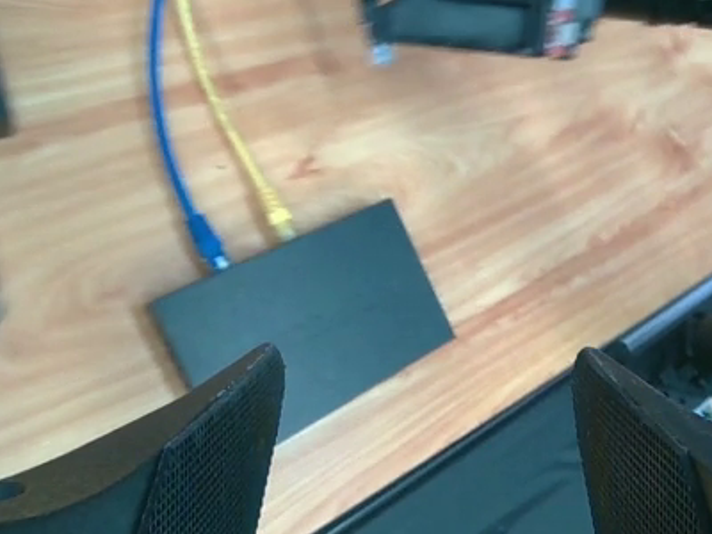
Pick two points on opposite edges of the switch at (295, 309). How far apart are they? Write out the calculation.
Actual size ≈ 9.9 cm
Edges: (268, 250), (341, 406)
Apparent size = √((341 − 268)² + (406 − 250)²) = 172 px
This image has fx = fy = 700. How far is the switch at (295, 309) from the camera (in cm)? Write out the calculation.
Depth = focal length × actual size ÷ apparent size = 700 × 9.9 ÷ 172 = 40.3 cm
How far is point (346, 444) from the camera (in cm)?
42.5
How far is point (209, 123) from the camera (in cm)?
41.2
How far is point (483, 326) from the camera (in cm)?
48.9
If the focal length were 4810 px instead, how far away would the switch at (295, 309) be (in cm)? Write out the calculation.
Depth = focal length × actual size ÷ apparent size = 4810 × 9.9 ÷ 172 = 276.9 cm
